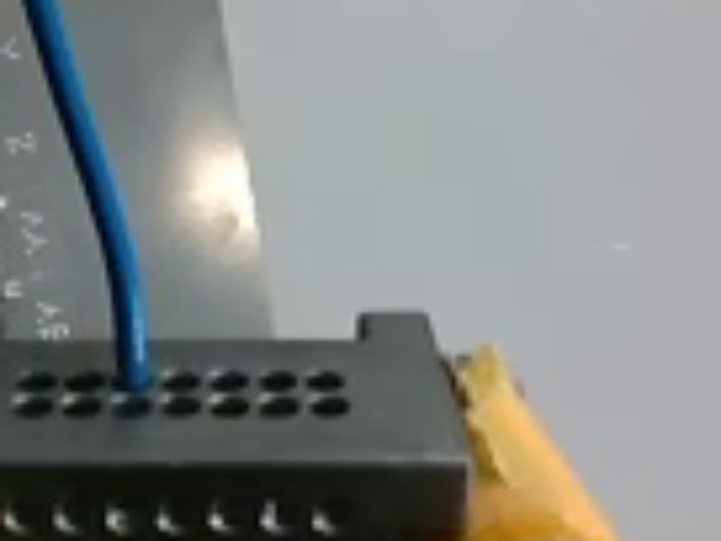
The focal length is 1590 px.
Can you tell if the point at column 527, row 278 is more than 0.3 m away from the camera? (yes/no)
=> yes
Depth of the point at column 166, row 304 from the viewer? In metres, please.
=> around 0.348 m
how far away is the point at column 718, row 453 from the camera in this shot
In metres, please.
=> around 0.440 m
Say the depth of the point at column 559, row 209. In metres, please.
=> around 0.427 m
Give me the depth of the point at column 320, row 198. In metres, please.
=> around 0.405 m
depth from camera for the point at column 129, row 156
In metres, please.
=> around 0.342 m
